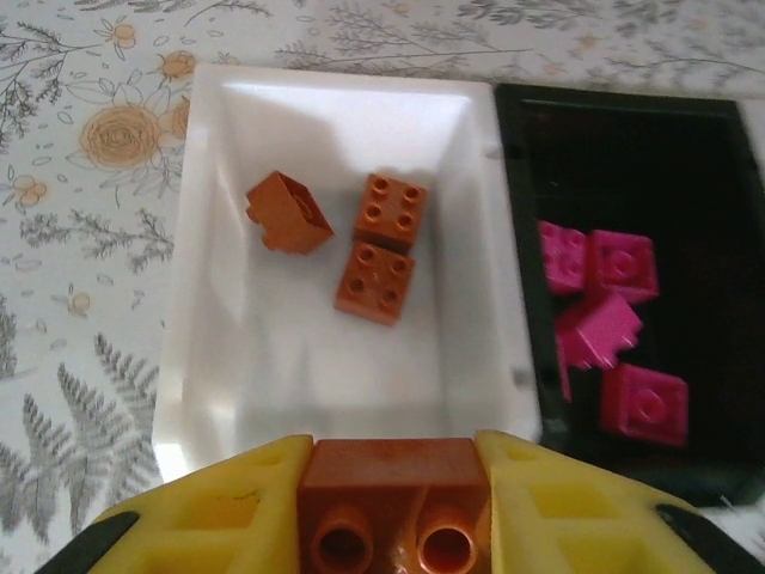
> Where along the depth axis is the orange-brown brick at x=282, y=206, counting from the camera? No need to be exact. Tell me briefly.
The orange-brown brick at x=282, y=206 lies at roughly 8 inches from the camera.
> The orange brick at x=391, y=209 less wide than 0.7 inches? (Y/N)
N
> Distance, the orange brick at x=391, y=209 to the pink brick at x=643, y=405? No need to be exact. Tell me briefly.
Straight-line distance, the orange brick at x=391, y=209 to the pink brick at x=643, y=405: 6 inches.
